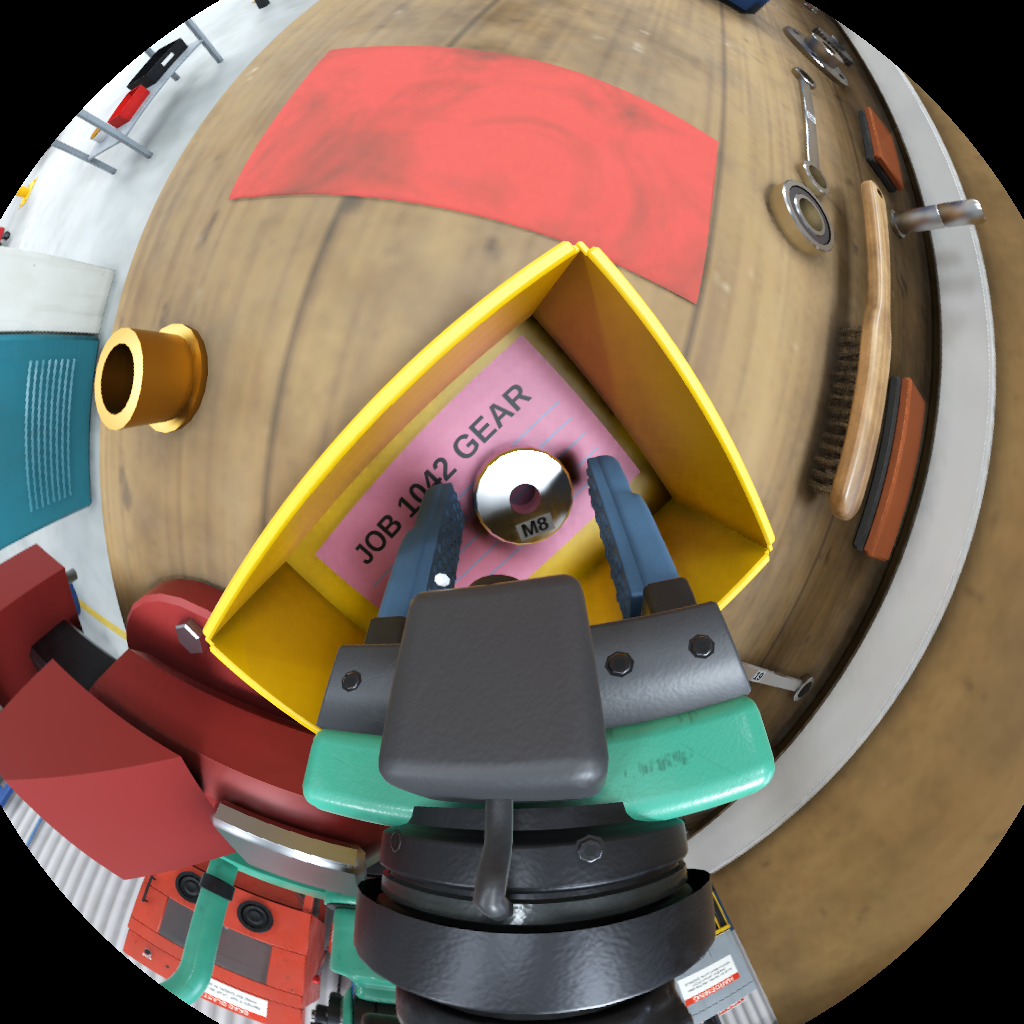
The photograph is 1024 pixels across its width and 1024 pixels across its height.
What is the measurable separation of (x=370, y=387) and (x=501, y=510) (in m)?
0.073

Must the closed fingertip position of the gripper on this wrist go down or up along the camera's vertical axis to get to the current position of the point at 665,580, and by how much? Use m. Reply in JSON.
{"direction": "down", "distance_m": 0.023}

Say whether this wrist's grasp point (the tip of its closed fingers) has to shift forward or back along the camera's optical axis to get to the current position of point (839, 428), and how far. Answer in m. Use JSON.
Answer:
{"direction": "forward", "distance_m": 0.022}

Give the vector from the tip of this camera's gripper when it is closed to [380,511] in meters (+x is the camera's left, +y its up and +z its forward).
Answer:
(0.058, -0.008, 0.011)

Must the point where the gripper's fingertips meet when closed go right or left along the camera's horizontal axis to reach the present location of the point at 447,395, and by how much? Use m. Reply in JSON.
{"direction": "left", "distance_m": 0.029}

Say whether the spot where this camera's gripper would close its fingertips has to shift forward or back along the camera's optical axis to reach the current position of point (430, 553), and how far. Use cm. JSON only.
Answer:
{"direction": "back", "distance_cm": 3.1}

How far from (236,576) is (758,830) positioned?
0.512 m

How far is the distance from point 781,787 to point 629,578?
41.7cm

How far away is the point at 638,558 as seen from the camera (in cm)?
7.8

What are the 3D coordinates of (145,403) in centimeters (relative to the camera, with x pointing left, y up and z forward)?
(14.9, 4.4, 8.4)

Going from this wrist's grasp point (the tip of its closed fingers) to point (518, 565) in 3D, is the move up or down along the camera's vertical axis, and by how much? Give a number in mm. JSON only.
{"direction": "down", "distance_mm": 31}

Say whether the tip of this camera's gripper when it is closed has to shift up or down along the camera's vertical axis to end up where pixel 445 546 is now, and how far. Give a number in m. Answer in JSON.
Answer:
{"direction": "down", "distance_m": 0.018}

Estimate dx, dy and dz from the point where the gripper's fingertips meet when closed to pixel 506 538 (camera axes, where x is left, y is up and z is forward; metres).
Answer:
(0.006, -0.018, 0.008)

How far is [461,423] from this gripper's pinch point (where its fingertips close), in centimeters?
3.5

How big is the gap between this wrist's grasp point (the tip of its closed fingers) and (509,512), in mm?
11

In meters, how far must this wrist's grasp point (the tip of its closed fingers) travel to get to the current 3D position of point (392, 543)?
0.060

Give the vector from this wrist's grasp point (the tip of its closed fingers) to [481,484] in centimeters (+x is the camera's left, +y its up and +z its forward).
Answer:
(1.5, 0.2, 0.1)

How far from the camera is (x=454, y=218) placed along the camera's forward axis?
0.112 metres

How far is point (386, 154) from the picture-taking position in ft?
0.308

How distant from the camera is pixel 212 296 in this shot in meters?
0.103
